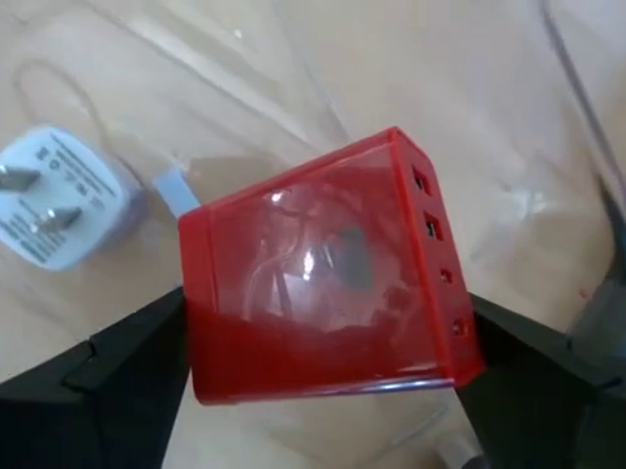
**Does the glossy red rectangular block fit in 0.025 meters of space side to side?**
No.

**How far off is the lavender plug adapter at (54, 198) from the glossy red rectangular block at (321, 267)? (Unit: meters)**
About 0.066 meters, straight-line.

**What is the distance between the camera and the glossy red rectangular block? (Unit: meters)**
About 0.080 meters from the camera.

